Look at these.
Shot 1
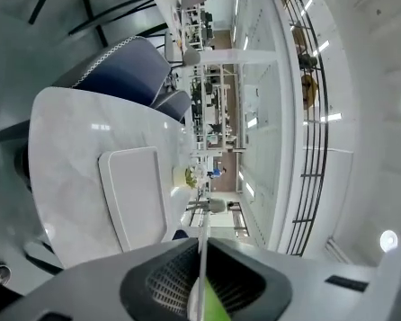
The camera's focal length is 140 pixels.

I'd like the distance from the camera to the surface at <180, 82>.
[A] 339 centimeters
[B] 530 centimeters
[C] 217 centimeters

[A]

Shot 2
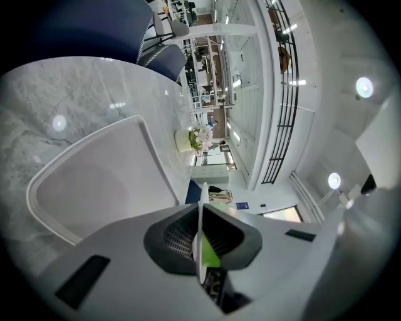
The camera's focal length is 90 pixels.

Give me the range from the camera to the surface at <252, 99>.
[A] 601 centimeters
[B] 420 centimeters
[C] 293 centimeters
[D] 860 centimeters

[C]

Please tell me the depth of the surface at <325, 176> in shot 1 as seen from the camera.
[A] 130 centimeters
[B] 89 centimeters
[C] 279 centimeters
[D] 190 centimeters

[C]

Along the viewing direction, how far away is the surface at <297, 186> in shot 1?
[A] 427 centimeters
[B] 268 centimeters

[B]

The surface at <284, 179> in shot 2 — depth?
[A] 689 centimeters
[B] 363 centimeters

[B]

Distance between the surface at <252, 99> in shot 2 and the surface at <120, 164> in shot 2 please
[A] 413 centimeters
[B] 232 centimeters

[A]

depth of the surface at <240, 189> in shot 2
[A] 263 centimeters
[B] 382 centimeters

[B]

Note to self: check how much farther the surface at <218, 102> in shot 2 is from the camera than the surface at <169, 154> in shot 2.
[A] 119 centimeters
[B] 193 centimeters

[B]

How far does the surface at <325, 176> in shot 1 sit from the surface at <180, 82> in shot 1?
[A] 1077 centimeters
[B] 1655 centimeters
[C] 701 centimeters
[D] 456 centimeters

[D]

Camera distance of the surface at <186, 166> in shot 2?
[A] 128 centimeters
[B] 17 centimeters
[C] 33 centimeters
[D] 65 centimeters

[D]

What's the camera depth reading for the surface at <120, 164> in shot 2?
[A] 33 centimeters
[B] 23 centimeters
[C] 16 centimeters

[C]

